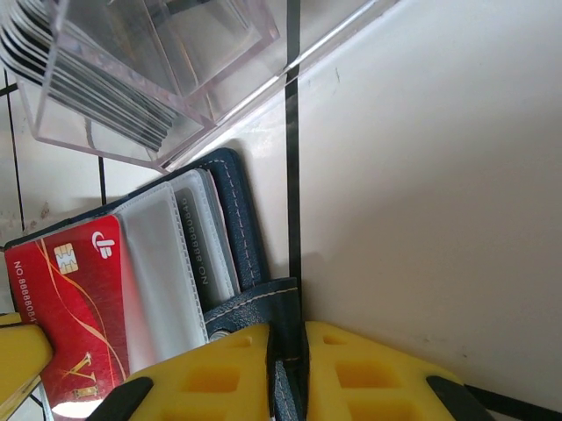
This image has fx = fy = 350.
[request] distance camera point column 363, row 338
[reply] 7.9cm.
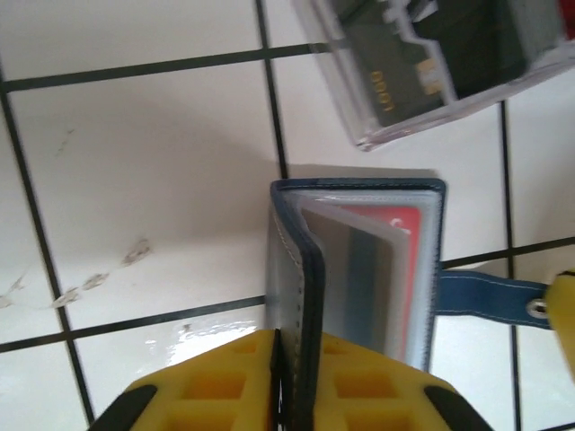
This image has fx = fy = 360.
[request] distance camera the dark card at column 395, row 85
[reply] 12.7cm.
